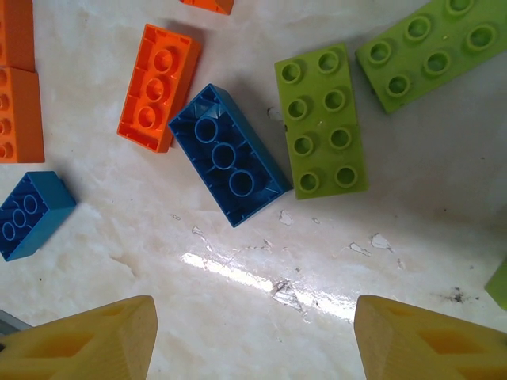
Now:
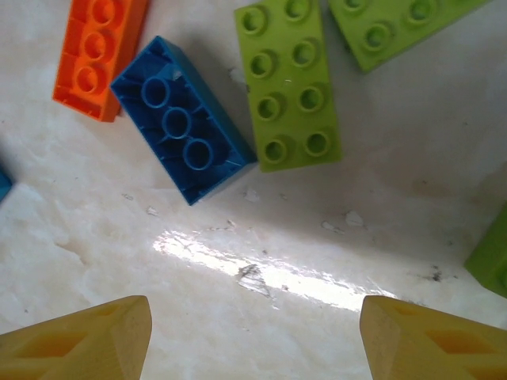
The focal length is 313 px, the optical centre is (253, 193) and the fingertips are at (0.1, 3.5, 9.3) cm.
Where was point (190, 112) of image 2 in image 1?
[235, 147]
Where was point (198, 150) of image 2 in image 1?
[242, 180]
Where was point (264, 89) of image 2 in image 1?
[300, 129]
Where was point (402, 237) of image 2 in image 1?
[424, 260]
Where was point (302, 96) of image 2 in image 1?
[333, 136]
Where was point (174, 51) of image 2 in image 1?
[223, 95]
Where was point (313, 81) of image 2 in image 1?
[343, 123]
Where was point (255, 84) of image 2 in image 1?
[292, 125]
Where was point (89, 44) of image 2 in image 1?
[149, 88]
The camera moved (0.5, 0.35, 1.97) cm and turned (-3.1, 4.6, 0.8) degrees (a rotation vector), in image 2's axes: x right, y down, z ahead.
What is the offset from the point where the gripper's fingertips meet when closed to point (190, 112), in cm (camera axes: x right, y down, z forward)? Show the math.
Same point in image 1: (235, 147)
Lens distortion: small
Without the rotation = (235, 147) rotated by (3.1, -4.6, -0.8) degrees = (209, 130)
Disparity in x = 209 − 190 = 19 px
Pixels from centre = 209 − 253 = -44 px
Depth = (focal length × move right − pixels from centre × move ahead) / disparity = (313 × 0.5 − (-44) × 1.97) / 19 = (156.5 − (-86.68)) / 19 = 243.18 / 19 = 12.8 cm
Right of the camera = (x − centre x) × depth / focal length = (190 − 253) × 12.8 / 313 = -2.6 cm
Down from the camera = (y − centre y) × depth / focal length = (112 − 193) × 12.8 / 313 = -3.3 cm
Offset = (right, down, depth) − fingertips = (-2.6, -3.3, 12.8) − (0.1, 3.5, 9.3) = (-2.7, -6.8, 3.5) cm
Would closing now pinch that exact spot? no
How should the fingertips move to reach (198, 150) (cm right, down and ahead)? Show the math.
Same point in image 1: (242, 180)
Lens distortion: small
Without the rotation = (242, 180) rotated by (3.1, -4.6, -0.8) degrees = (216, 163)
Disparity in x = 216 − 198 = 18 px
Pixels from centre = 216 − 253 = -37 px
Depth = (focal length × move right − pixels from centre × move ahead) / disparity = (313 × 0.5 − (-37) × 1.97) / 18 = (156.5 − (-72.89)) / 18 = 229.39 / 18 = 12.7 cm
Right of the camera = (x − centre x) × depth / focal length = (198 − 253) × 12.7 / 313 = -2.2 cm
Down from the camera = (y − centre y) × depth / focal length = (150 − 193) × 12.7 / 313 = -1.7 cm
Offset = (right, down, depth) − fingertips = (-2.2, -1.7, 12.7) − (0.1, 3.5, 9.3) = (-2.3, -5.2, 3.4) cm
Would closing now pinch that exact spot? no
